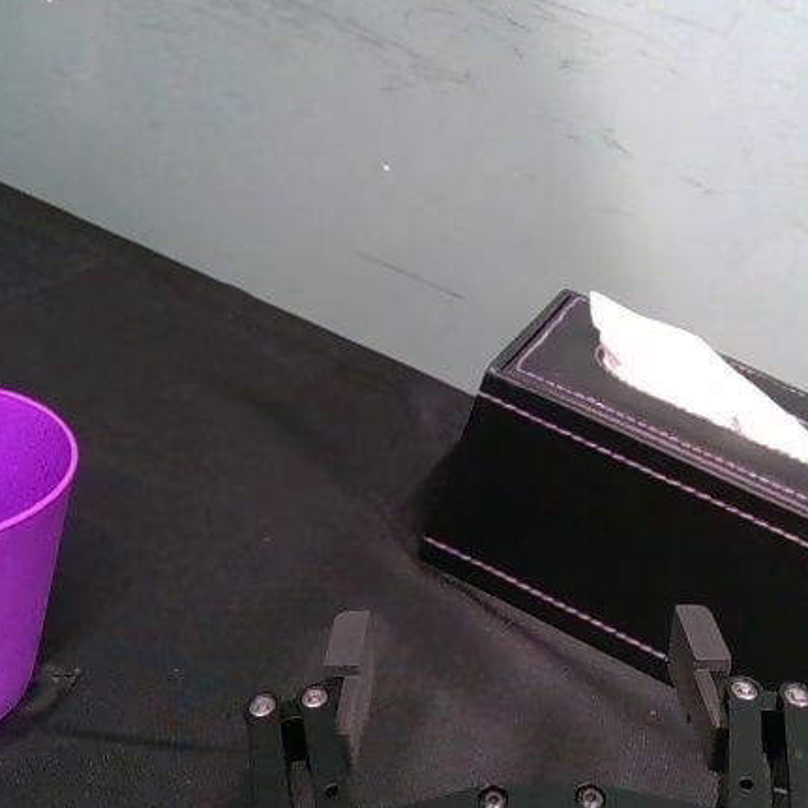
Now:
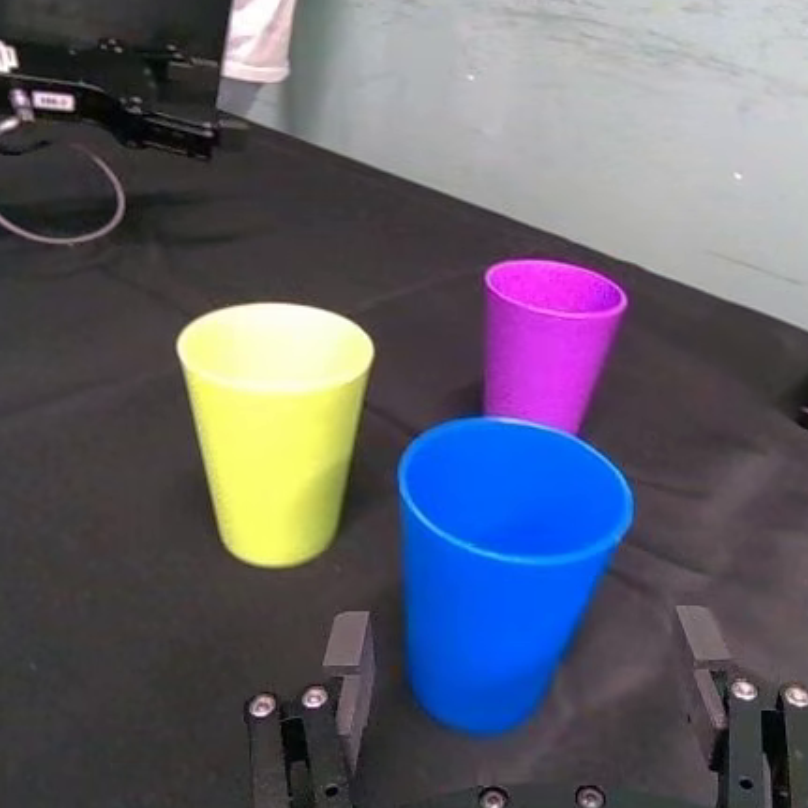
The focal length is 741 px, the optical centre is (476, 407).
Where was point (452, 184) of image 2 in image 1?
[37, 141]
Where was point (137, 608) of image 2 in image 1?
out of view
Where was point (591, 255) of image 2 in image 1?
[177, 275]
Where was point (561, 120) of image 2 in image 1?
[174, 74]
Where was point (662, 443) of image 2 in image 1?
[204, 635]
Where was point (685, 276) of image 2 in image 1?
[332, 280]
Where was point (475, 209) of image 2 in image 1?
[13, 195]
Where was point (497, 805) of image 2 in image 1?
on the gripper
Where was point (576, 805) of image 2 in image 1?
on the gripper
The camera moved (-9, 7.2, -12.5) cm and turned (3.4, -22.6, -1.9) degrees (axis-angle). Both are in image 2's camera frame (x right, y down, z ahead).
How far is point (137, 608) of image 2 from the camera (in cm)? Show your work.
Match in image 1: out of view, so can't triangulate
Estimated depth ≈ 24.8 cm
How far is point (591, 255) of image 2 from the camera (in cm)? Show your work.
Match in image 1: (177, 275)
Lens distortion: small
With the camera's turn undone = (177, 275) rotated by (-3.4, 22.6, 1.9) degrees = (489, 324)
Parallax in x = 489 - 591 = -102 px
Pixels from centre = 489 - 476 = 13 px
Depth = (focal length * move right - pixels from centre * move ahead) / parallax = (741 * (-9) - 13 * (-12.5)) / (-102) = (-6669 - (-162.5)) / (-102) = -6506.5 / (-102) = 63.8 cm
